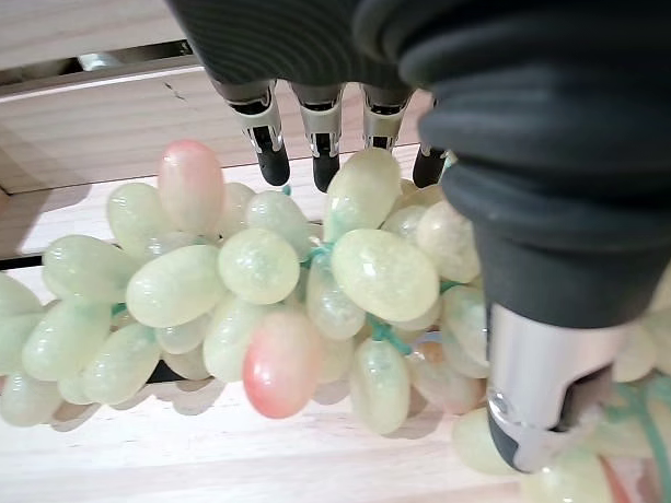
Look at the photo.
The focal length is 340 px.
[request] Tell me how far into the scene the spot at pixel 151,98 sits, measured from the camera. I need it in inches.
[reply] 8.8 in from the camera.
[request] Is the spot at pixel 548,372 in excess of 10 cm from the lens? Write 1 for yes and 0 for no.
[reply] 0
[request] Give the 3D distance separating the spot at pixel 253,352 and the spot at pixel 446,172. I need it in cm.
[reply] About 7.6 cm, straight-line.
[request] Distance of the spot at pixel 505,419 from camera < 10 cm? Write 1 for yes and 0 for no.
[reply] 1
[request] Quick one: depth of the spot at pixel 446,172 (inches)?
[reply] That's 2.6 in.
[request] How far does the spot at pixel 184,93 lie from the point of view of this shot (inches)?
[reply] It's 8.7 in away.
